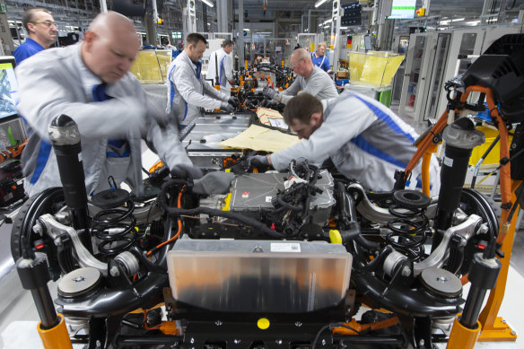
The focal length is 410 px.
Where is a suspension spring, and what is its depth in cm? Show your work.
Pixel: (409, 222)
Edges: (408, 190), (410, 257)
Size in the image = sqrt((410 - 408)^2 + (257 - 190)^2) = 67 px
True size ≈ 23.1 cm
Depth = focal length * true size / size in the image = 410 * 23.1 / 67 = 141.4 cm
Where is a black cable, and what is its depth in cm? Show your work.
Pixel: (211, 213)
Edges: (158, 196), (284, 235)
Size in the image = sqrt((284 - 158)^2 + (235 - 196)^2) = 132 px
True size ≈ 43.8 cm
Depth = focal length * true size / size in the image = 410 * 43.8 / 132 = 136.0 cm
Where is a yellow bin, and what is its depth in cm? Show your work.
Pixel: (485, 145)
Edges: (482, 164), (495, 129)
Size in the image = sqrt((495 - 482)^2 + (164 - 129)^2) = 37 px
True size ≈ 29.1 cm
Depth = focal length * true size / size in the image = 410 * 29.1 / 37 = 322.5 cm
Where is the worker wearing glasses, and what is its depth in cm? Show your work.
Pixel: (305, 80)
Edges: (264, 88), (329, 77)
Size in the image = sqrt((329 - 264)^2 + (88 - 77)^2) = 66 px
True size ≈ 55.9 cm
Depth = focal length * true size / size in the image = 410 * 55.9 / 66 = 347.3 cm
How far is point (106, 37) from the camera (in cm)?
126.9
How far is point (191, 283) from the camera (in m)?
1.12
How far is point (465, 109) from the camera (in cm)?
128.2
